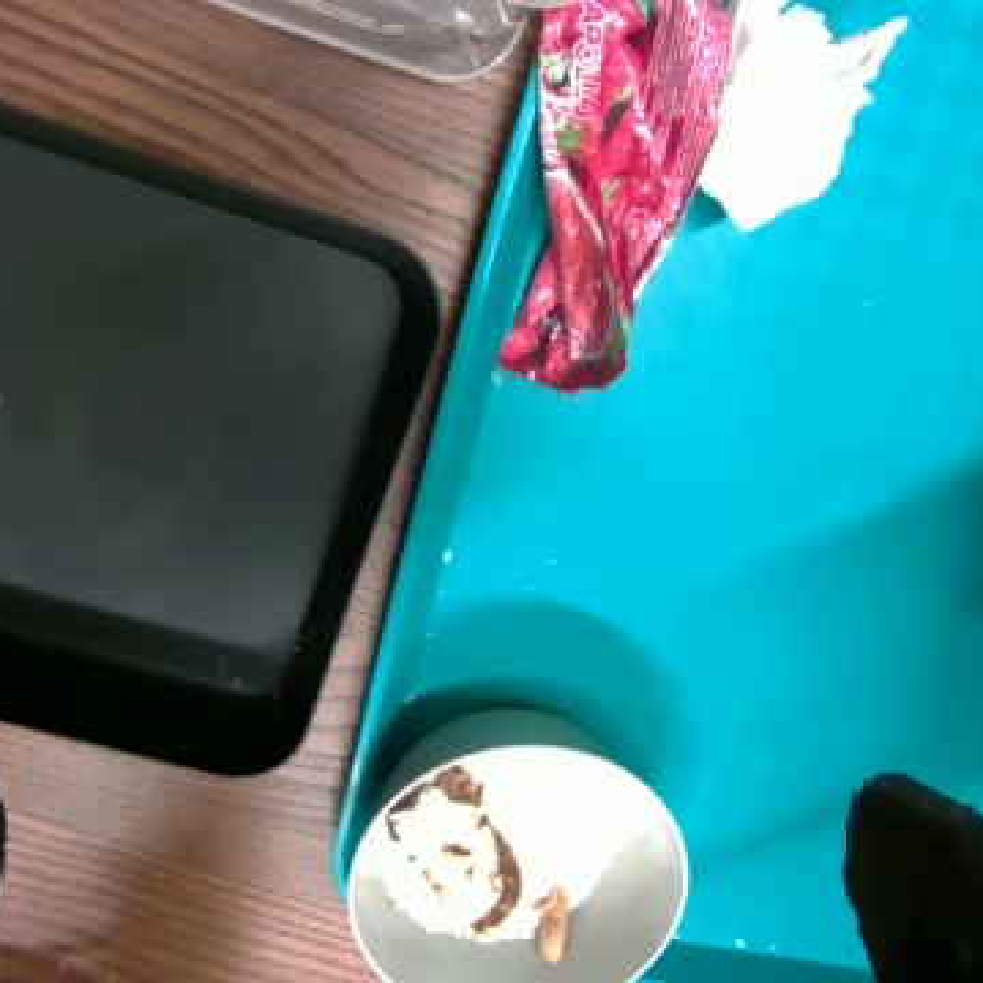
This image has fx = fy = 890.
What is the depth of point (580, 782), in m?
0.34
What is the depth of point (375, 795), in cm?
35.1
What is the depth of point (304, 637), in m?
0.33
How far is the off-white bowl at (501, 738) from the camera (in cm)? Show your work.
True span ≈ 11.8 cm
Edges: (359, 846), (684, 846)
Span in the image = 684 - 359 = 325 px
Depth = focal length × true span / span in the image = 890 × 11.8 / 325 = 32.3 cm
